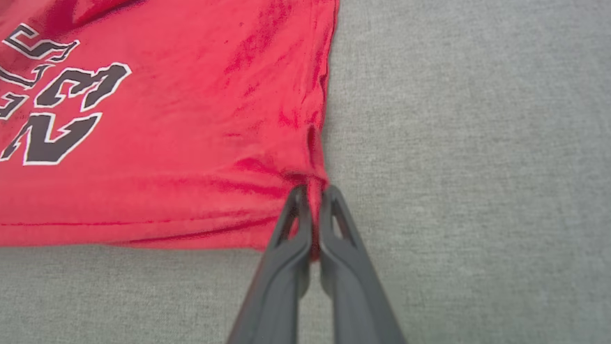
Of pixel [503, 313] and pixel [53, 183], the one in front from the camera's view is pixel [503, 313].
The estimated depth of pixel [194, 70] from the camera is 23.2 centimeters.
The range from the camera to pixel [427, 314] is 14.5 centimeters.
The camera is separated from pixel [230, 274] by 16.9 centimeters.
